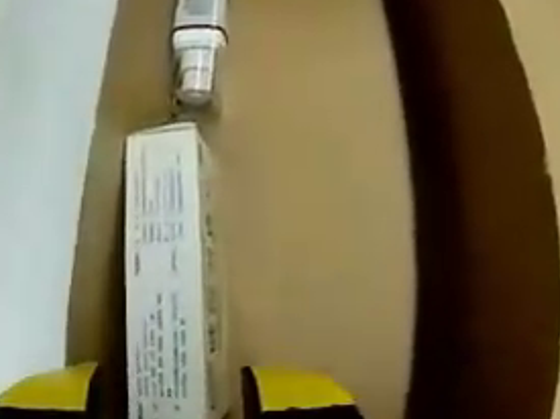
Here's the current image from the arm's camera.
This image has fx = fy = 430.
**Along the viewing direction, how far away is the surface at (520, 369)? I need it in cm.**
12.9 cm or so.

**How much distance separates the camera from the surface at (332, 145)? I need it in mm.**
The depth is 220 mm.

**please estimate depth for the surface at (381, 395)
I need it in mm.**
About 188 mm from the camera.

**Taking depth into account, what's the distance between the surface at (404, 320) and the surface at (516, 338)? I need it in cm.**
Just about 6.9 cm.

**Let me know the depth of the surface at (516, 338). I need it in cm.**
13.5 cm from the camera.

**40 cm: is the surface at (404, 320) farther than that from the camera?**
No.

